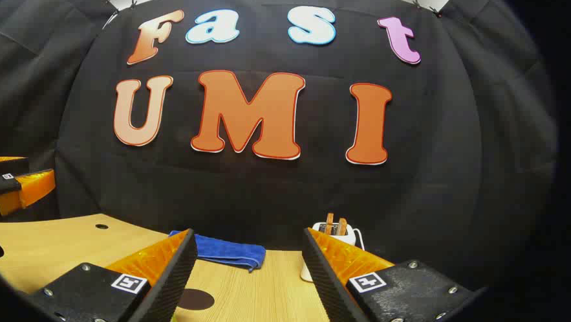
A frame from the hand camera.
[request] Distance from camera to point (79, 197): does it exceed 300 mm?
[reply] yes
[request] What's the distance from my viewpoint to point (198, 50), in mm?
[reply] about 636 mm
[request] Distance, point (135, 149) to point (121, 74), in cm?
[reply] about 44 cm
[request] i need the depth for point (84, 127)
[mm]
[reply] about 619 mm
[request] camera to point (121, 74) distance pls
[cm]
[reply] about 63 cm
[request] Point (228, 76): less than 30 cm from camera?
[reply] no
